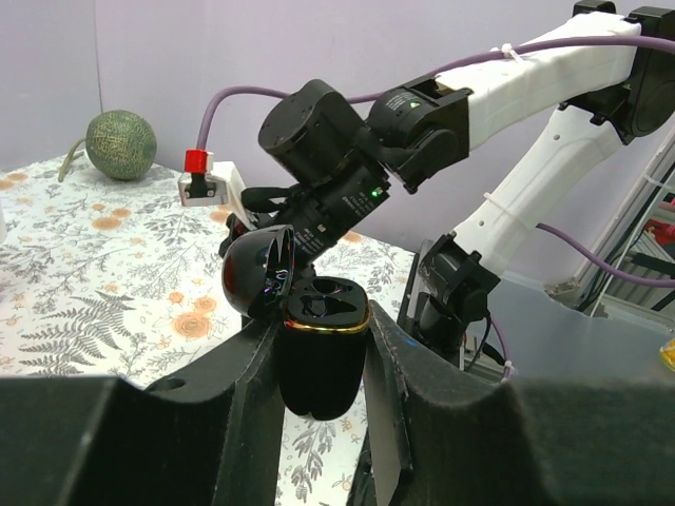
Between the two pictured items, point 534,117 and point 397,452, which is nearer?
point 397,452

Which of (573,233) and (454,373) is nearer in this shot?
(454,373)

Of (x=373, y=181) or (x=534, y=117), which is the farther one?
(x=534, y=117)

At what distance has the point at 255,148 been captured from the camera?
82.9 centimetres

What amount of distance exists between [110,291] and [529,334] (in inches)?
23.96

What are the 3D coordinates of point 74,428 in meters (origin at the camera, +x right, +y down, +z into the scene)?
(-0.020, 0.014, 0.032)

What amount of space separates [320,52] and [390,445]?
2.468 feet

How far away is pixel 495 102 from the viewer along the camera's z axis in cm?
34.6

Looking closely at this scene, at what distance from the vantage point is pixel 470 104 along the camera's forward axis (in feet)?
1.096

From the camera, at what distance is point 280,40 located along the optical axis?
72.4cm

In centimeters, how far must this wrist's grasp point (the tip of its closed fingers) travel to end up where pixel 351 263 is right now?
55.4

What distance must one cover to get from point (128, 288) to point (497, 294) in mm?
585

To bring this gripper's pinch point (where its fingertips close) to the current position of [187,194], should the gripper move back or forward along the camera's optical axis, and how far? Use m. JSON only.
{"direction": "forward", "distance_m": 0.186}

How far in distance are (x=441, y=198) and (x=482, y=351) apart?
0.319 meters

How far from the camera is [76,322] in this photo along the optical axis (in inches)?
18.31

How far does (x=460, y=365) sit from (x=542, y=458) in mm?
534

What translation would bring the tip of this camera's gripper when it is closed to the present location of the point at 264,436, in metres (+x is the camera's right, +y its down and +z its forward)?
(-0.012, 0.018, -0.067)

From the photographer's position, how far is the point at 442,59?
665mm

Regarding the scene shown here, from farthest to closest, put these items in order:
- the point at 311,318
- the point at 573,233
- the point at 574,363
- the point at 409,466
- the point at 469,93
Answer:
the point at 573,233 → the point at 574,363 → the point at 469,93 → the point at 311,318 → the point at 409,466

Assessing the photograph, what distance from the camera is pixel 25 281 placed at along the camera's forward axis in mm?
499

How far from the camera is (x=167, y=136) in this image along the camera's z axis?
2.880 feet

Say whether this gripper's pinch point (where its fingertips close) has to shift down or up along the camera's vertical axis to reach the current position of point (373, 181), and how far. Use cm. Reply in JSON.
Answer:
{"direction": "up", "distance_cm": 8.0}

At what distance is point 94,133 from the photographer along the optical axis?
0.699 metres

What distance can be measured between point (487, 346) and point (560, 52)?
38.1 centimetres

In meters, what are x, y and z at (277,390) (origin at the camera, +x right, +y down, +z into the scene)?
(-0.013, 0.033, 0.103)

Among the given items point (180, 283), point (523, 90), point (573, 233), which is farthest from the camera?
point (573, 233)

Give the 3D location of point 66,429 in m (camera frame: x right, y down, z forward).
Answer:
(-0.021, 0.014, 0.032)
